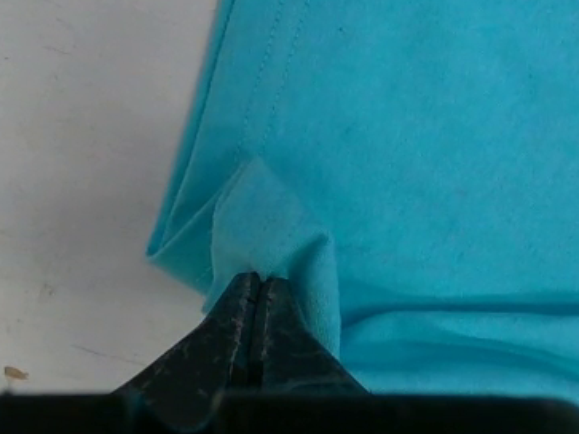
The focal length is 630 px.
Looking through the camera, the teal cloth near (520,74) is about 17 centimeters away.
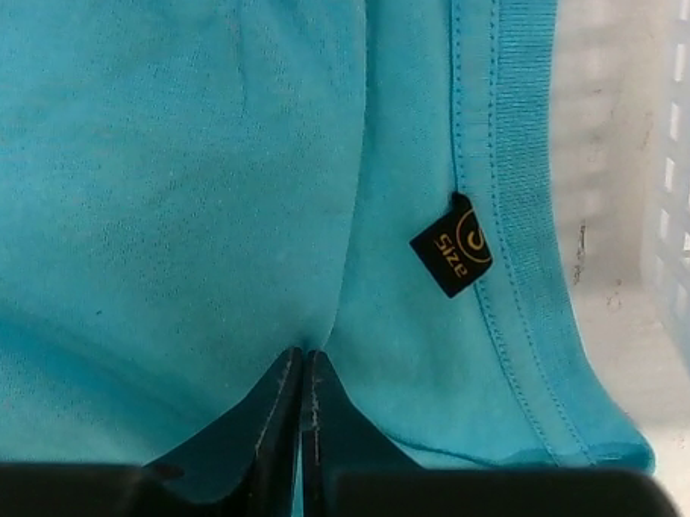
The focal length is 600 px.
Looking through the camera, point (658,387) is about 17 centimeters away.
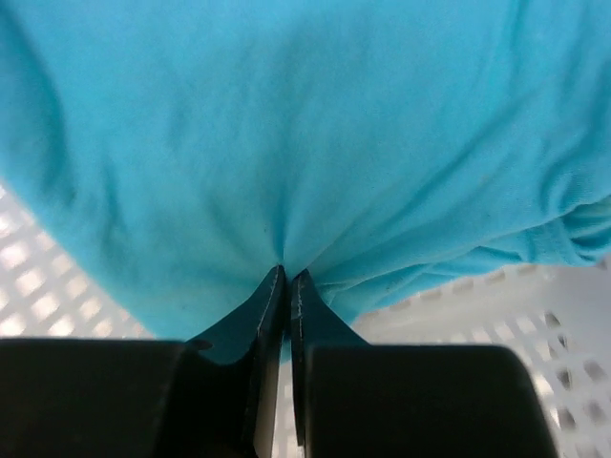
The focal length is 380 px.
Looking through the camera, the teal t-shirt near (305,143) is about 14 centimeters away.
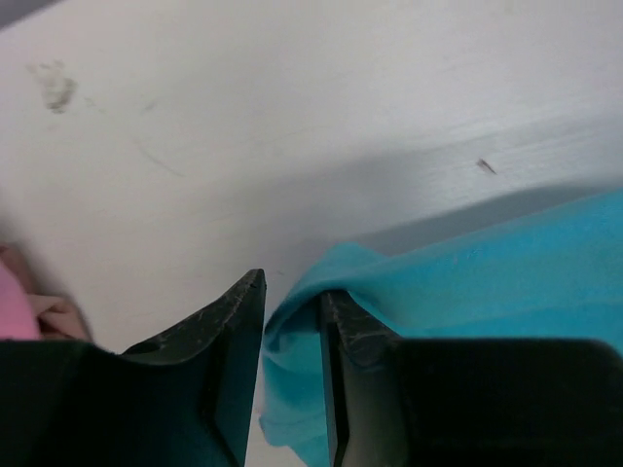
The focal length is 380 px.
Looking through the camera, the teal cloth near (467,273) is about 17 centimeters away.
